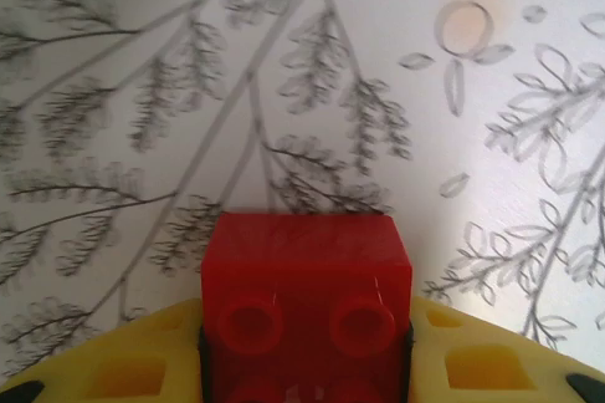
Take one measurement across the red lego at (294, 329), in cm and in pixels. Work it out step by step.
Physical size ≈ 3.2 cm
Edges: (204, 329), (408, 329)
Apparent size = 408 − 204 = 204 px
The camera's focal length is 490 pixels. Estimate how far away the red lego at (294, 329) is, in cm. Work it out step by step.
Depth = focal length × physical size ÷ apparent size = 490 × 3.2 ÷ 204 = 7.7 cm
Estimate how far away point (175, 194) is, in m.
0.09
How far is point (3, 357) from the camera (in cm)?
10.2
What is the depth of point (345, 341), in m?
0.07
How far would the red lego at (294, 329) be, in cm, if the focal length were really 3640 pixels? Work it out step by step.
Depth = focal length × physical size ÷ apparent size = 3640 × 3.2 ÷ 204 = 57.1 cm
